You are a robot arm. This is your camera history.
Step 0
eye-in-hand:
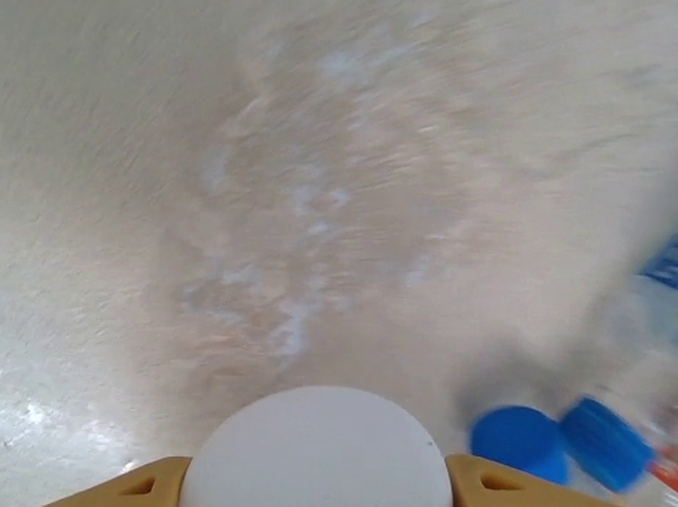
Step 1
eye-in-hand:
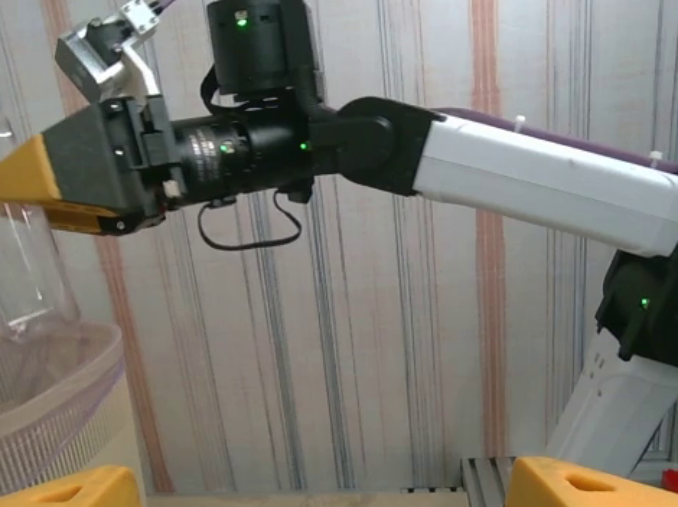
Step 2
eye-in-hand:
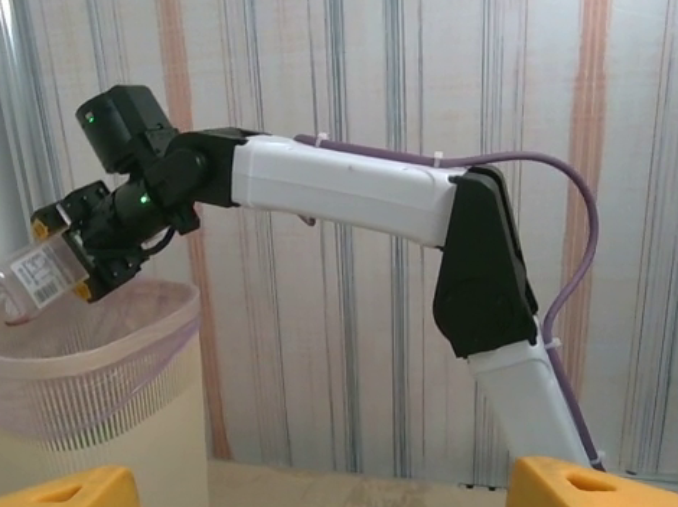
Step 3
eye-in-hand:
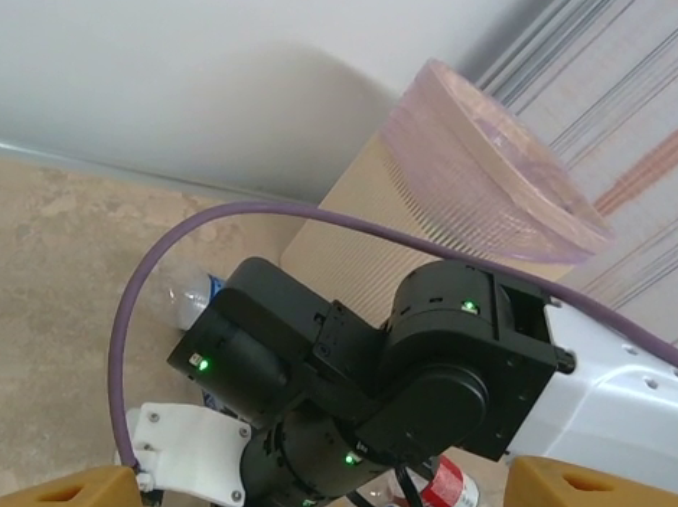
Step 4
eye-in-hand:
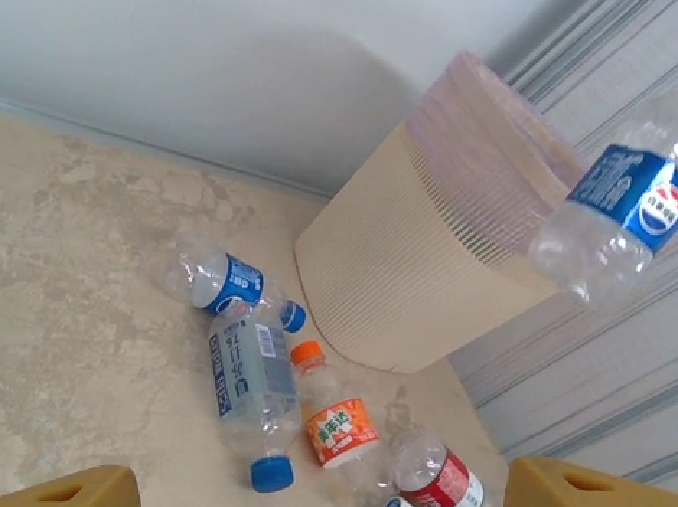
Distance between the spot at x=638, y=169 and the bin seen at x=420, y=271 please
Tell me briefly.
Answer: approx 0.263 metres
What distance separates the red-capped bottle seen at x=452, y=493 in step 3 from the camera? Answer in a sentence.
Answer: It's roughly 0.536 metres from the lens.
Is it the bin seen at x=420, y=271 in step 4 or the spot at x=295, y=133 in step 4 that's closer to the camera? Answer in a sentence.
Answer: The closer one is the bin seen at x=420, y=271 in step 4.
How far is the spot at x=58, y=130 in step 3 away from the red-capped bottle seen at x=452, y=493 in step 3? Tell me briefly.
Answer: About 0.596 metres, straight-line.
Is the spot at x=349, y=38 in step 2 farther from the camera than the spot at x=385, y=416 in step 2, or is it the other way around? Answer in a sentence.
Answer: The spot at x=385, y=416 in step 2 is the farther one.
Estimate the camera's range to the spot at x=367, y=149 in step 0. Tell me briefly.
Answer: Depth: 0.150 metres.
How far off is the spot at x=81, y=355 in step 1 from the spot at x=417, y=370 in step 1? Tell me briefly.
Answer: Straight line: 0.452 metres.
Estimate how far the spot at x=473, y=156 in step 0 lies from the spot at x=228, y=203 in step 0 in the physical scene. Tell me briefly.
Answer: Straight line: 0.074 metres.
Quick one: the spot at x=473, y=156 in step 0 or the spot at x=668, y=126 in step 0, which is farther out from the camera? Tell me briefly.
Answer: The spot at x=668, y=126 in step 0, I'd say.
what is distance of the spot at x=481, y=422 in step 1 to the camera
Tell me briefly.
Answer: About 0.812 metres.
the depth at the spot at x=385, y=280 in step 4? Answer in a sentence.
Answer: The camera is 0.587 metres from the spot at x=385, y=280 in step 4.
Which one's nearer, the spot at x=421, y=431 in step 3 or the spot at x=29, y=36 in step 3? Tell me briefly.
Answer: The spot at x=421, y=431 in step 3.
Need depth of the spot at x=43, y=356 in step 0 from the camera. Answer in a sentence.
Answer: It's about 0.128 metres away.
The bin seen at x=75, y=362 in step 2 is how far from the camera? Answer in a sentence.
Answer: It's about 0.492 metres away.
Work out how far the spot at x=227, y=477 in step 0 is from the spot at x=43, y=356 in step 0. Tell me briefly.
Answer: Just about 0.075 metres.
